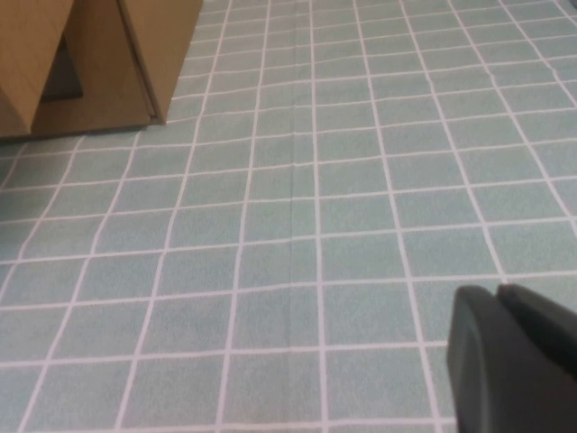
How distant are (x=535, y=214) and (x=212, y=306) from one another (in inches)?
7.61

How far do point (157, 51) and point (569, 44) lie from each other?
35.6cm

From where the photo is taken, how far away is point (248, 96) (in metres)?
0.466

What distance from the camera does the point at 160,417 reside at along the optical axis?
243 mm

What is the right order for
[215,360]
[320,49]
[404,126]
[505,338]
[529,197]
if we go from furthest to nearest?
[320,49] → [404,126] → [529,197] → [215,360] → [505,338]

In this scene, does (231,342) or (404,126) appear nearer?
(231,342)

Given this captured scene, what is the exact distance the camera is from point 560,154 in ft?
1.186

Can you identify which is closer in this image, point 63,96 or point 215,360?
point 215,360

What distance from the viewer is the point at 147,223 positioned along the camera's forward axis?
34.8 cm

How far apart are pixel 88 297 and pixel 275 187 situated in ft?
0.448

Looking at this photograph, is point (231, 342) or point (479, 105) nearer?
point (231, 342)

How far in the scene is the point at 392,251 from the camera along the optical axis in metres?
0.308

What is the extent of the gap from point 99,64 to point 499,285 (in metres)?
0.308

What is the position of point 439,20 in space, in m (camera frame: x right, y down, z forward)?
(0.158, -0.202, 0.548)

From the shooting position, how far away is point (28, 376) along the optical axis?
267 mm

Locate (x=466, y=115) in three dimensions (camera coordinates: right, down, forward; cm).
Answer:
(13.8, -8.0, 40.9)

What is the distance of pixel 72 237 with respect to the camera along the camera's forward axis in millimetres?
344

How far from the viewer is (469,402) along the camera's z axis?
4.01 inches

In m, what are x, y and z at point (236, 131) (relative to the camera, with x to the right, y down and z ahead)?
(-0.035, -0.071, 0.425)

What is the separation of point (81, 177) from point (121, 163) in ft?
0.096

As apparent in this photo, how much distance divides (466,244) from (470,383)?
217 mm

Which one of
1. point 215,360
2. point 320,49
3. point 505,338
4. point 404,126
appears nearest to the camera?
point 505,338

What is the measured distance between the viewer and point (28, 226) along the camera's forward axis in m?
0.357
